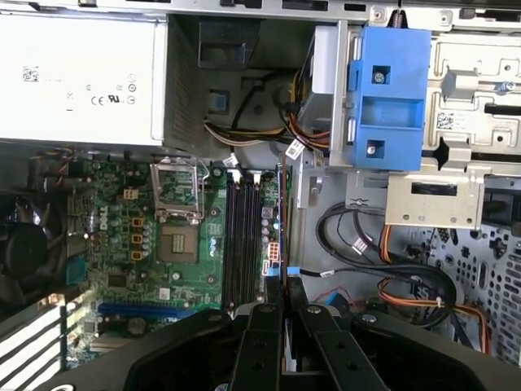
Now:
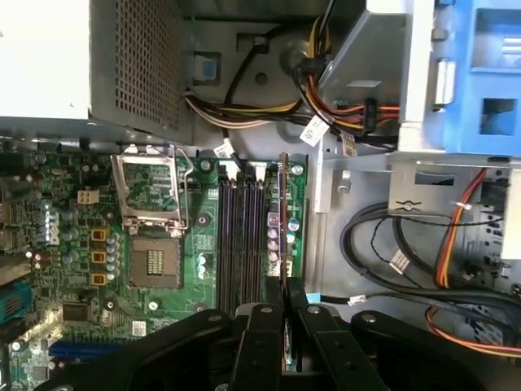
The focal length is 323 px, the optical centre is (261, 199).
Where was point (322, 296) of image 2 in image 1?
[301, 270]
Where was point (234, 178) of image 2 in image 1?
[237, 182]
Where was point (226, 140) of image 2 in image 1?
[232, 154]
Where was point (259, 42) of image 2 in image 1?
[257, 84]
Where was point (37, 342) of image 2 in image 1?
[87, 303]
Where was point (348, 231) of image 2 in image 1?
[321, 222]
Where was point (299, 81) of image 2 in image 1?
[283, 116]
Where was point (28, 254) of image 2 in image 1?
[86, 235]
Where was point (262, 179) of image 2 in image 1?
[258, 183]
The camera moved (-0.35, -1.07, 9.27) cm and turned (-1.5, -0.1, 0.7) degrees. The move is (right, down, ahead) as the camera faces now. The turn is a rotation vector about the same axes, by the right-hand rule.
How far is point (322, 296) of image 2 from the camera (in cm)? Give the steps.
In image 1: (301, 270)
Lens distortion: small
Without the rotation = (301, 270) rotated by (1.5, 0.1, -0.7) degrees = (302, 261)
Parallax in y = 261 - 296 = -35 px
Pixels from centre = 261 - 199 = 62 px
Depth = (focal length × move down - pixels from centre × move ahead) / parallax = (323 × (-1.07) - 62 × 9.27) / (-35) = (-345.61 - 574.74) / (-35) = -920.35 / (-35) = 26.3 cm
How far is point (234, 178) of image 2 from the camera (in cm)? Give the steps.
In image 1: (237, 182)
Lens distortion: small
Without the rotation = (237, 182) rotated by (1.5, 0.1, -0.7) degrees = (237, 174)
Parallax in y = 174 - 178 = -4 px, too small to triangulate
Depth ≈ 23.9 cm
